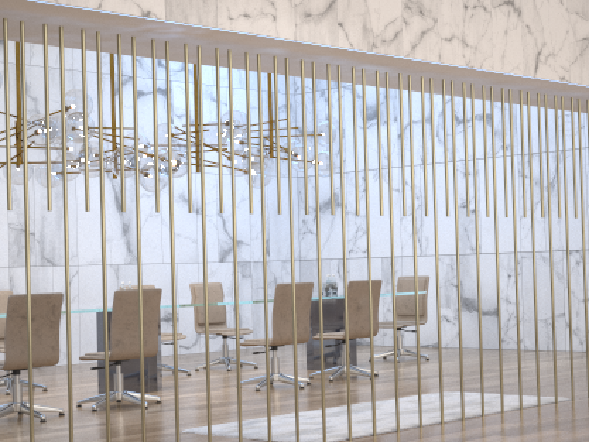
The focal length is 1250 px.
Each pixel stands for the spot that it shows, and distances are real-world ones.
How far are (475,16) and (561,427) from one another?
2.92 m

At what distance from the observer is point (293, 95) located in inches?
743

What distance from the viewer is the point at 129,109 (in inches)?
657

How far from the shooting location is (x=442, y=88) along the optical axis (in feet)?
29.5

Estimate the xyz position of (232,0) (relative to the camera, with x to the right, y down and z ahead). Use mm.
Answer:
(-355, -1263, 7206)

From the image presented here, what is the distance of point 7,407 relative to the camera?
9875 mm

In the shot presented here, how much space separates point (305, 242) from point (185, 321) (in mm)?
2498

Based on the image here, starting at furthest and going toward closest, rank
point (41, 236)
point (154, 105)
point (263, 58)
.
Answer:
point (41, 236)
point (263, 58)
point (154, 105)

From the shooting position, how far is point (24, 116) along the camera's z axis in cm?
650

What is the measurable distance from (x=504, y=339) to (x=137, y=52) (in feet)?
31.0

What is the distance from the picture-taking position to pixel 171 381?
42.3ft

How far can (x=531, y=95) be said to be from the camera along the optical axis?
10326mm

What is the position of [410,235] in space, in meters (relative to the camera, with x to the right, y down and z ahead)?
(1.60, 0.20, 17.28)

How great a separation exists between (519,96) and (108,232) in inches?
293

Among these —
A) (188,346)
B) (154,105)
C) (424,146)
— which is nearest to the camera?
(154,105)

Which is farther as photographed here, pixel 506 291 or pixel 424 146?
pixel 506 291

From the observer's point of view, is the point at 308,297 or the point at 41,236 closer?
the point at 308,297

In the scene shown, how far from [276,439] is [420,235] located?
9247 mm

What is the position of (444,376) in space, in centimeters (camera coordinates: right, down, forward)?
(151, 156, 1256)

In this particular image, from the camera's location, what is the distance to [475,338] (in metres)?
16.5

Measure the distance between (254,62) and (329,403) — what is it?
3.34 metres

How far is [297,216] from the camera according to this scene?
18.8m

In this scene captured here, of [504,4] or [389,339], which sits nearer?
[504,4]
